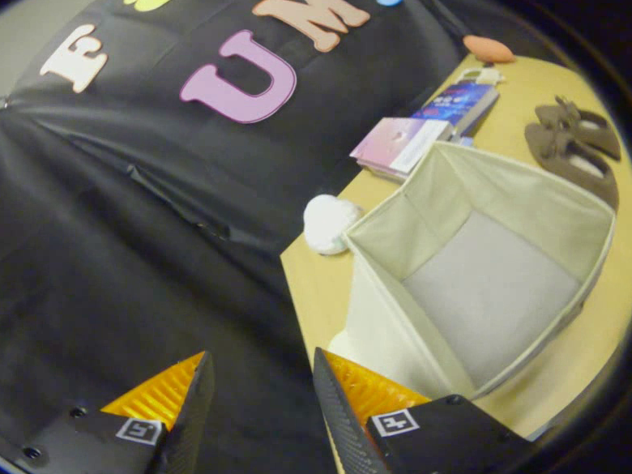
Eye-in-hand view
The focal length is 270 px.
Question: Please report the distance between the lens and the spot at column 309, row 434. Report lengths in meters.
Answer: 0.472

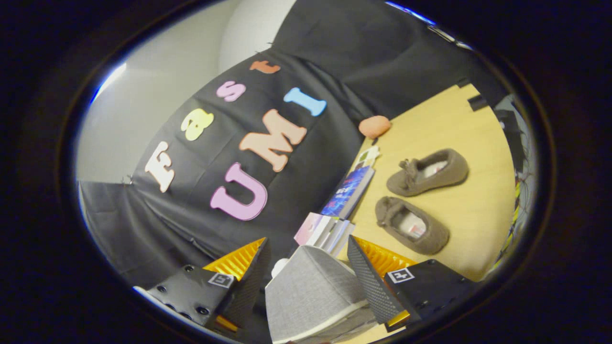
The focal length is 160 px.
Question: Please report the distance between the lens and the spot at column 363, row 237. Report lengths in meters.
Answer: 0.439

